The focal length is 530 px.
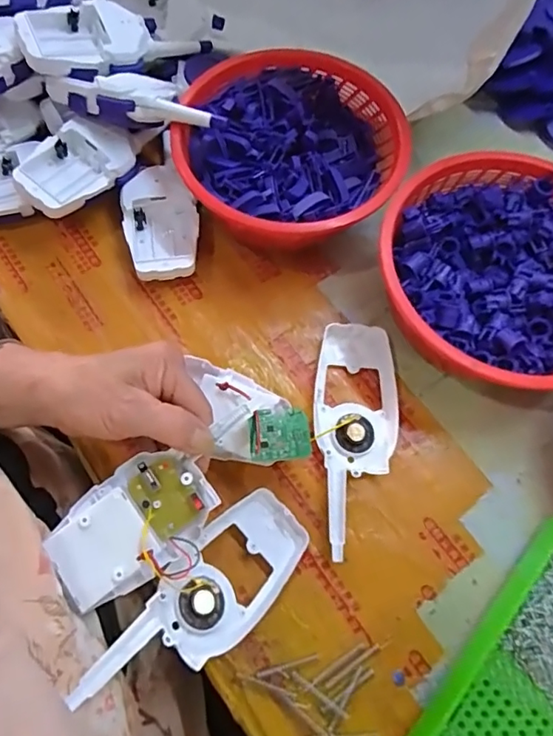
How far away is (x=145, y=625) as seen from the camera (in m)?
0.304

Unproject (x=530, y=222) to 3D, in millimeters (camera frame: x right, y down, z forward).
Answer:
(187, -112, 408)

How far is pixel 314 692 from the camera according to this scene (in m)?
0.351

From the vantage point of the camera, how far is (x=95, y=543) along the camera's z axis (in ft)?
1.025

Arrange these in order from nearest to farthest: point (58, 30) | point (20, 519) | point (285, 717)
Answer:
point (20, 519)
point (285, 717)
point (58, 30)

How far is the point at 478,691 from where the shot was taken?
35.8 centimetres

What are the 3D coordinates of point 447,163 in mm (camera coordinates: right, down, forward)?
(127, -156, 401)

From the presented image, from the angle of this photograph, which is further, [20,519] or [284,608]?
[284,608]

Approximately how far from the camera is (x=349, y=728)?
34.9 centimetres

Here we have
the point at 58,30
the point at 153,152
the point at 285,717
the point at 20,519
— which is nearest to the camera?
the point at 20,519

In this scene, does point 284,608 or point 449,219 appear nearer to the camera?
point 284,608

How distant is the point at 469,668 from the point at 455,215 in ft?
1.011

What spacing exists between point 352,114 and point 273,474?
314 millimetres

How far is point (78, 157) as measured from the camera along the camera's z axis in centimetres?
41.1

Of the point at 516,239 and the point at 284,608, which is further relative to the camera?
the point at 516,239

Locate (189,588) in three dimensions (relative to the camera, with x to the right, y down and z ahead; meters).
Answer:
(-0.054, 0.131, 0.328)

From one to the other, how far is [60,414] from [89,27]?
1.096 ft

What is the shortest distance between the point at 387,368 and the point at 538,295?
0.378 ft

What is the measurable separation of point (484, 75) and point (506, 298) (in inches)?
6.88

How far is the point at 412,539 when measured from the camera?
39.0cm

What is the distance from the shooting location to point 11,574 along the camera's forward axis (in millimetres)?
283

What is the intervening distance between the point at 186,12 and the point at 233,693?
56.2 centimetres

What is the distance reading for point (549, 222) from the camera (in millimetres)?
408
